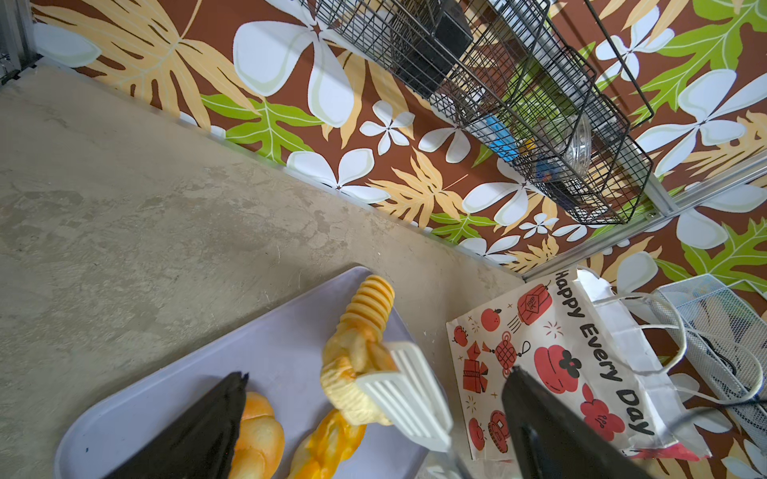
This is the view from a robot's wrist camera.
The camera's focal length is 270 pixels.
How much more must the gripper move forward for its fingers to be level with the tray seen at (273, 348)?
Answer: 17.5 cm.
is the tray left of the jaws
Answer: Yes.
